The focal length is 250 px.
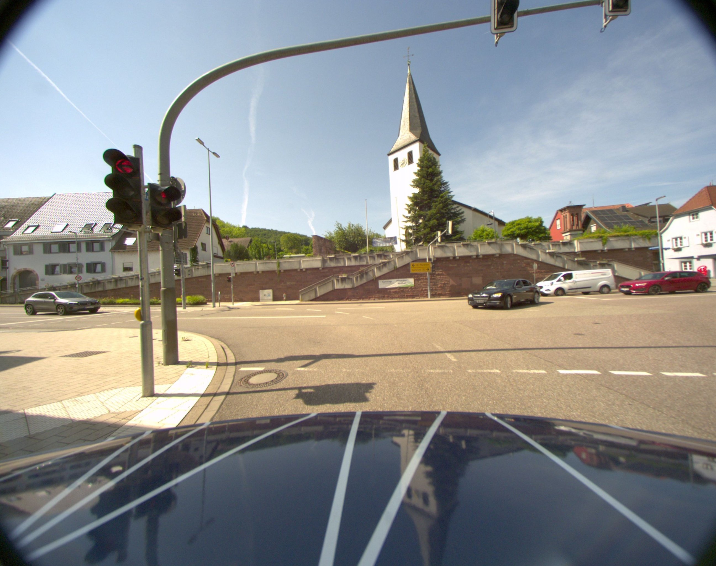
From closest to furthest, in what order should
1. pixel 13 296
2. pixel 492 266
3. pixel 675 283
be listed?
pixel 675 283, pixel 492 266, pixel 13 296

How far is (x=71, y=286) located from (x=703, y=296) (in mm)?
55385

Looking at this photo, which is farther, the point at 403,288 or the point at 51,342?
the point at 403,288

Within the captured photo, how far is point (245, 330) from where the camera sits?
397 inches

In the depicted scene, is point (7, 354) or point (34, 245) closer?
point (7, 354)

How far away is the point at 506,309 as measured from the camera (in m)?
12.3

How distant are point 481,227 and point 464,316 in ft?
103

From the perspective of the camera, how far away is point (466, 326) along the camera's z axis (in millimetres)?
9076

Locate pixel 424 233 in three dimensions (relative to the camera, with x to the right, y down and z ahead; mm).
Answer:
(7754, -6288, 30056)

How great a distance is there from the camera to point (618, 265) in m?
23.6

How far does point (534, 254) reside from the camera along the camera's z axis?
2417 cm

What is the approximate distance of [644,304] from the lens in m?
12.8

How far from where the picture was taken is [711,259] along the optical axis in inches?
1058

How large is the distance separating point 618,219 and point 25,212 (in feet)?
291

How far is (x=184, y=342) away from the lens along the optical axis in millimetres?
7620

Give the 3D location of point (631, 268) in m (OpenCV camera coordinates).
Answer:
(25.37, -1.60, 23.44)

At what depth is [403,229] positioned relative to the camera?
33.1 meters

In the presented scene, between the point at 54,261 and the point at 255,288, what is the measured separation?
2876 centimetres

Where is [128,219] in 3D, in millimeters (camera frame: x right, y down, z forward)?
(-2684, -777, 2928)

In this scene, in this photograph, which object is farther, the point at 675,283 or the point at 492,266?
the point at 492,266

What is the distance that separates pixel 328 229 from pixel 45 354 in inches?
1805

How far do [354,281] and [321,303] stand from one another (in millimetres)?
3964

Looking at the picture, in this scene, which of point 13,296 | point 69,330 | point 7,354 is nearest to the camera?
point 7,354
